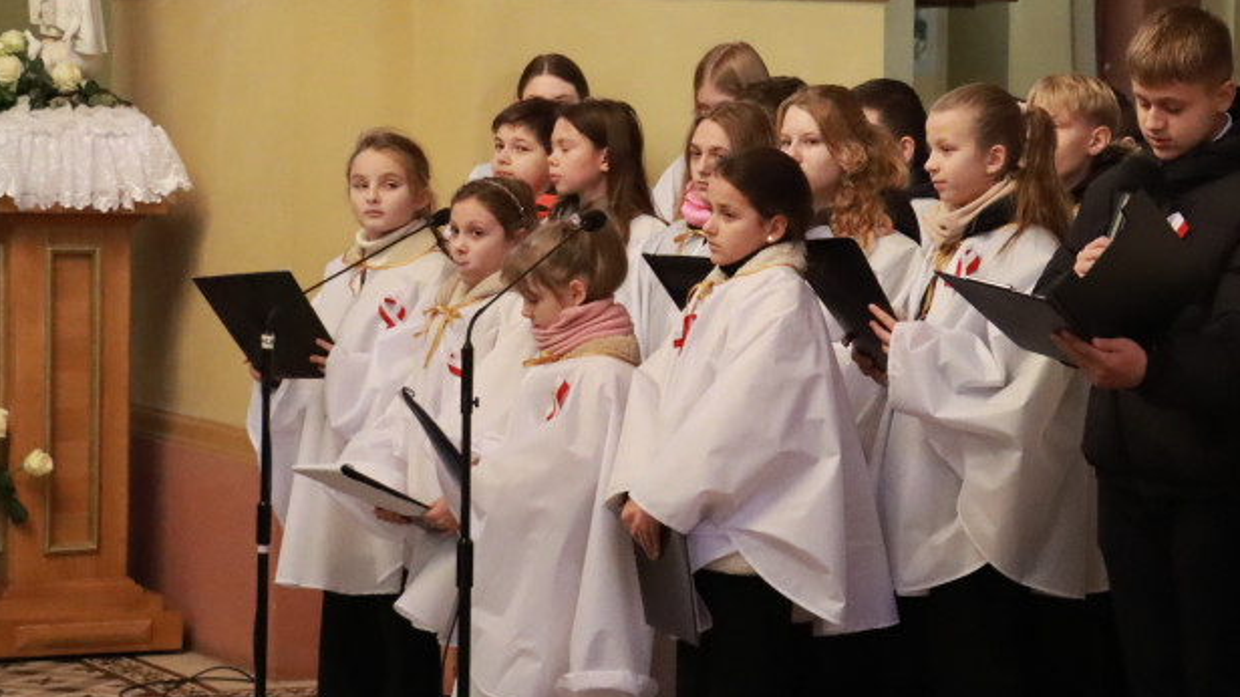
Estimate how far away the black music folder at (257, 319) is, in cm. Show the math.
Endpoints: (194, 278), (322, 374)
Actual span ≈ 32.6 cm
Span in pixels = √((322 - 194)² + (374 - 278)²) = 160 px
Focal length ≈ 2980 px
Depth = focal length · actual span / span in pixels = 2980 · 32.6 / 160 = 607.2 cm
